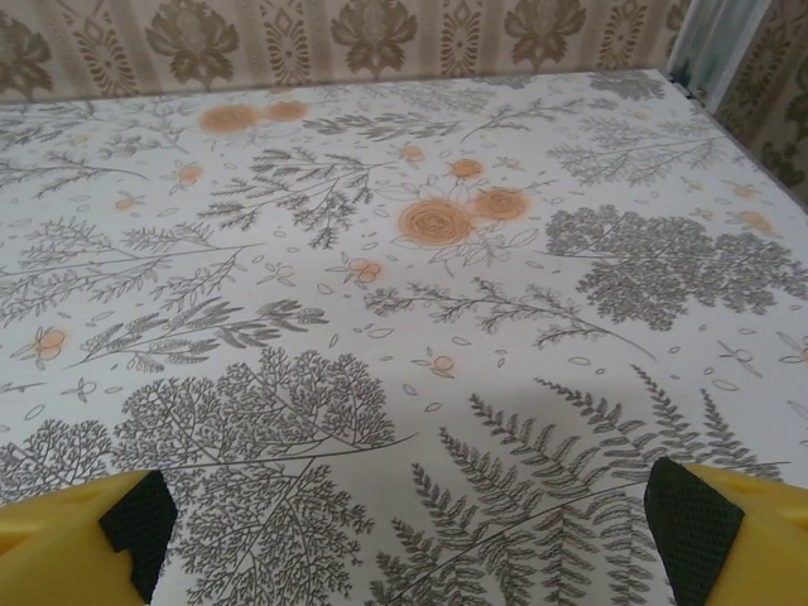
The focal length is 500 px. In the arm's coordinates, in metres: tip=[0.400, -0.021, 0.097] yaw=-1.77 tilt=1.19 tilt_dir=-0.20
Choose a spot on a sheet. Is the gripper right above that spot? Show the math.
Sheet: at (405, 325)
Where the gripper would land: (413, 595)
Offset right in the image ~ -0.002 m
Offset up in the image ~ 0.109 m
Image right, in the arm's axes = (cos(yaw), sin(yaw)) = (cos(-1.77), sin(-1.77)) = (-0.198, -0.980)
Image up, in the arm's axes = (-sin(yaw), cos(yaw)) = (0.980, -0.198)
Move = offset right * image right + offset up * image up = -0.002 * (-0.198, -0.980) + 0.109 * (0.980, -0.198) = (0.107, -0.020) m
Goal = tip + move = (0.400, -0.021) + (0.107, -0.020) = (0.507, -0.041) m
Distance to move = sqrt(0.107**2 + (-0.020)**2) = 0.109 m
Lined up (within 0.02 m)? 0.109 >= 0.02, so no
